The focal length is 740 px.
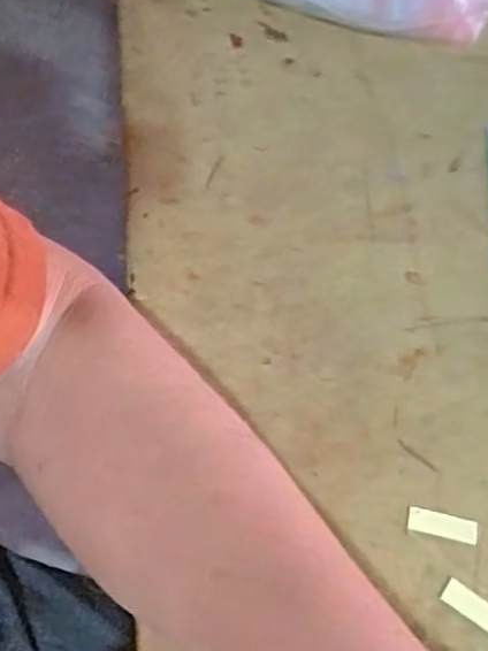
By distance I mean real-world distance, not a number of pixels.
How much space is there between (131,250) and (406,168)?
0.512ft

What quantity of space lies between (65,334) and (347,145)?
216 mm

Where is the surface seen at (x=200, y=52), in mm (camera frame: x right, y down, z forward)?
(-27, -163, 444)

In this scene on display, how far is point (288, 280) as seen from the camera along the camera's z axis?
371mm

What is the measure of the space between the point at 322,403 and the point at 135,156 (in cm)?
17.6

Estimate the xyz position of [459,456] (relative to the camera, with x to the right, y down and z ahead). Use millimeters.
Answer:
(93, 57, 328)

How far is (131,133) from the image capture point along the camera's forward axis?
1.371 feet

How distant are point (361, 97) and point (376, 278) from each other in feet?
0.399

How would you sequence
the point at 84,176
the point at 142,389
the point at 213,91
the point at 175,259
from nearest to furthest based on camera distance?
the point at 142,389, the point at 175,259, the point at 213,91, the point at 84,176

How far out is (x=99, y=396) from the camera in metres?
0.257

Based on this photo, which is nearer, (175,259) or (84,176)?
(175,259)

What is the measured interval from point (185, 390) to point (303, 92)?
236 millimetres

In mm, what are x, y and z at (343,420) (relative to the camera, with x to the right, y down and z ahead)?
(44, 43, 334)

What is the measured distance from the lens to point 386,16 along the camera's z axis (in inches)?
17.65

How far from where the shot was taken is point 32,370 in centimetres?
27.1

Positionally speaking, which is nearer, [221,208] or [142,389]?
[142,389]

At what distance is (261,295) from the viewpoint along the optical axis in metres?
0.367

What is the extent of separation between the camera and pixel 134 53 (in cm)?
45.1

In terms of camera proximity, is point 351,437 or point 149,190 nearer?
point 351,437

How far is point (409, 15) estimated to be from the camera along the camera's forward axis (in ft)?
1.462

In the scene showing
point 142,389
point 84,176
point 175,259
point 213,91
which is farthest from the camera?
point 84,176

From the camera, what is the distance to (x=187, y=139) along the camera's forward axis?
410 mm

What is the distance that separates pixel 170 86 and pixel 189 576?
297mm
